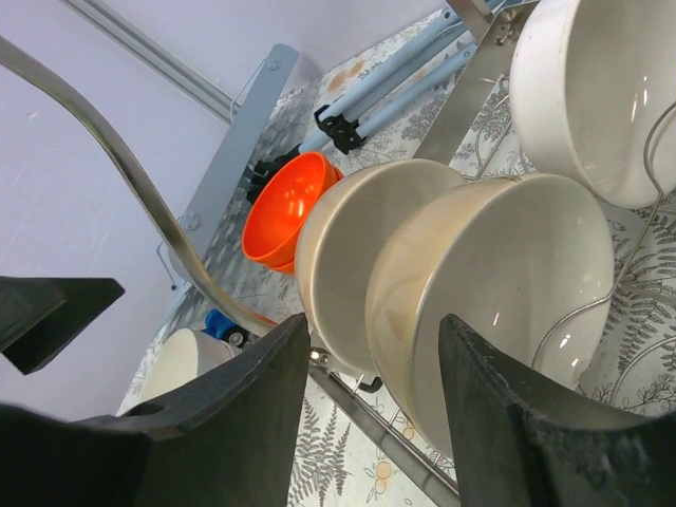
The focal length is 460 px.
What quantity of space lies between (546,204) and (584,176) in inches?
1.03

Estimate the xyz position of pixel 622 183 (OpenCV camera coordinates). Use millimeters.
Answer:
(132, -33, 200)

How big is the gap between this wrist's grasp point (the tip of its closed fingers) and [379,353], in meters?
0.022

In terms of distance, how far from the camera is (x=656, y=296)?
0.219 metres

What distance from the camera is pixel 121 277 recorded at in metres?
0.736

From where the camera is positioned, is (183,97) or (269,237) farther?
(183,97)

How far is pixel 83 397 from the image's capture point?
2.254 feet

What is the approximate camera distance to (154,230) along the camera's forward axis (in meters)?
0.772

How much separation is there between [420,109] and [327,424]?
1.046 ft

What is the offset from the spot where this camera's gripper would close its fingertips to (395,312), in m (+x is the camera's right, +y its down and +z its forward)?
(0.007, 0.000, 0.005)

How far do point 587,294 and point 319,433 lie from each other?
0.238m

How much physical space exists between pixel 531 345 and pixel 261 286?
382 millimetres

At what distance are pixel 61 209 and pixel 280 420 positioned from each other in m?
0.716

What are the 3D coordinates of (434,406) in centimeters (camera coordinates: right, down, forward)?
(3.3, 5.3, 15.5)

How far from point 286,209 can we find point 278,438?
0.355 meters

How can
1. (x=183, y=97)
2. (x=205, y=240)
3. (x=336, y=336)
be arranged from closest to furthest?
(x=336, y=336) → (x=205, y=240) → (x=183, y=97)

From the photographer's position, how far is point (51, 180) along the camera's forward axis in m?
0.690

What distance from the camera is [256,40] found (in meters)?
0.705

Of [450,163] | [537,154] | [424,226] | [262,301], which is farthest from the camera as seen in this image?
[262,301]

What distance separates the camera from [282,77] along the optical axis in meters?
0.640

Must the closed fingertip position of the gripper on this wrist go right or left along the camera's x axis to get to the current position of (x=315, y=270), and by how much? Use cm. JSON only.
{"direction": "left", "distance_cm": 2.2}

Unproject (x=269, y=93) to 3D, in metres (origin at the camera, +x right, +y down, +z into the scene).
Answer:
(-0.089, -0.212, 0.616)

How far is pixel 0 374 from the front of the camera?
634mm

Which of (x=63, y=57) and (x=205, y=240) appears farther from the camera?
(x=63, y=57)

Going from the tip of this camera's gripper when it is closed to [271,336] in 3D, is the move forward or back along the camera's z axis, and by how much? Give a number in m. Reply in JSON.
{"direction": "back", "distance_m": 0.037}

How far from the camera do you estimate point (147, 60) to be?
0.783 metres

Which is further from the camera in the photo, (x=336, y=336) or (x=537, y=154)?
(x=336, y=336)
